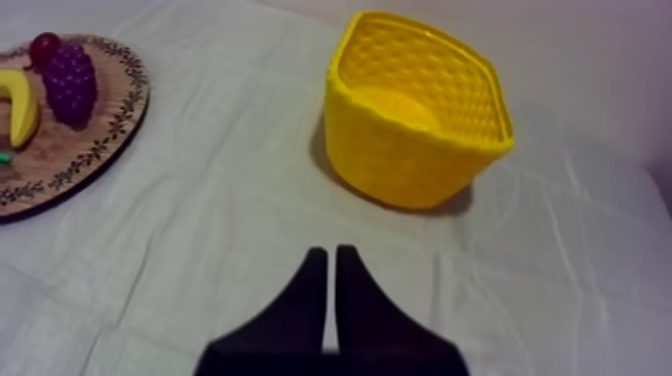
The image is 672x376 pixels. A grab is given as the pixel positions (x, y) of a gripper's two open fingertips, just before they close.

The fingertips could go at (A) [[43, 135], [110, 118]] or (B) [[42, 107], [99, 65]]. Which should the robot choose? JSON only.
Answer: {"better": "B", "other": "slips"}

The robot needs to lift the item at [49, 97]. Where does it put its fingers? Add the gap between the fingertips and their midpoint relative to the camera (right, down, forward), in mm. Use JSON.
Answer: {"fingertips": [[40, 97], [101, 75]], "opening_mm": 76, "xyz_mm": [-299, -112, 333]}

